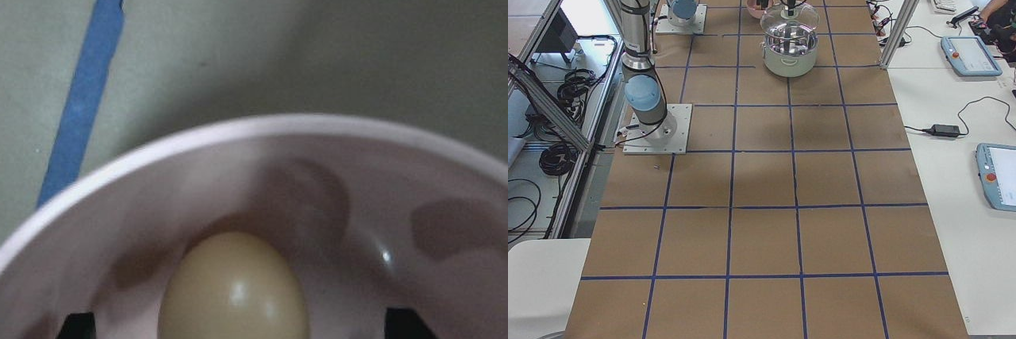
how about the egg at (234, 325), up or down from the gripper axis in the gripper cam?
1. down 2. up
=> 2
